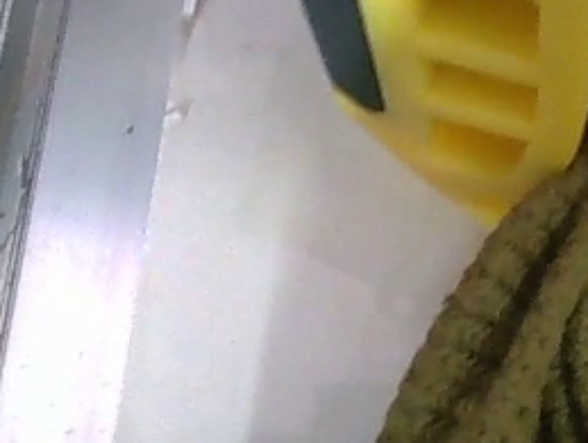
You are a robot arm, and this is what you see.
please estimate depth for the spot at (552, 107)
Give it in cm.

7.6 centimetres

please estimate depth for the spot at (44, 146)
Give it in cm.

14.2 centimetres

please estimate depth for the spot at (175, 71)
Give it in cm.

12.6 centimetres

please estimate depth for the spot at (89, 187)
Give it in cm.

13.9 centimetres

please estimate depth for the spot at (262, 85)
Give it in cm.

12.5 centimetres

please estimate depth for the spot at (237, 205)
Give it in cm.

12.0 centimetres

